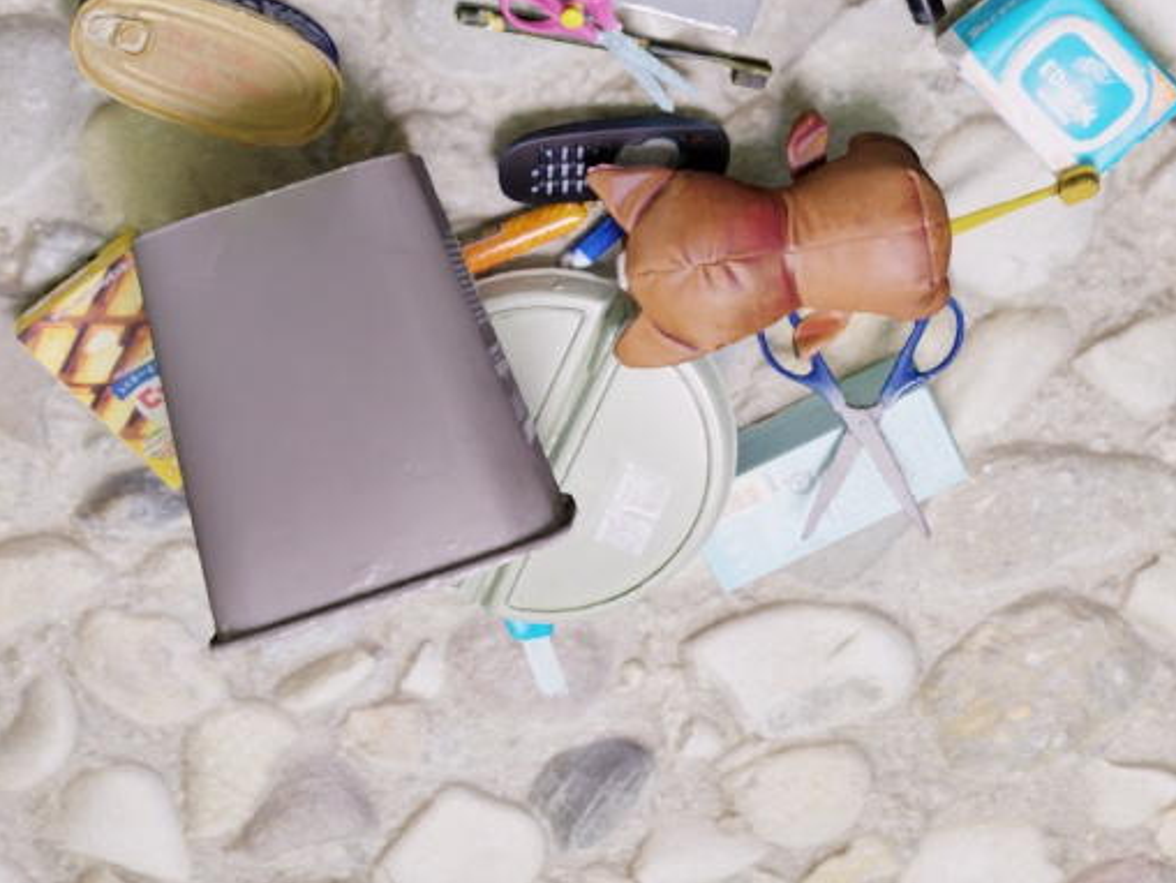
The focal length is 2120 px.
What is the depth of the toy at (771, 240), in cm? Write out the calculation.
Opposite edges: (623, 284), (944, 196)
Physical size ≈ 18.9 cm
Size in pixels = √((944 − 623)² + (284 − 196)²) = 333 px
Depth = focal length × physical size / size in pixels = 2120 × 18.9 / 333 = 120.3 cm
